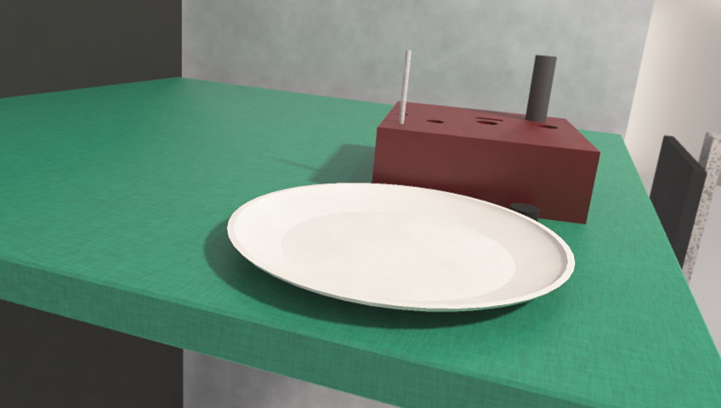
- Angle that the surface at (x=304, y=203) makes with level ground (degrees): 21°
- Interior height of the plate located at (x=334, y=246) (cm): 1.3 centimetres
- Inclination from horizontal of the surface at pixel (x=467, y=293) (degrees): 2°
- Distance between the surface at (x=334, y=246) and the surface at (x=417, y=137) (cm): 15.3 centimetres
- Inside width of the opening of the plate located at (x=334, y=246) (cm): 21.8 centimetres
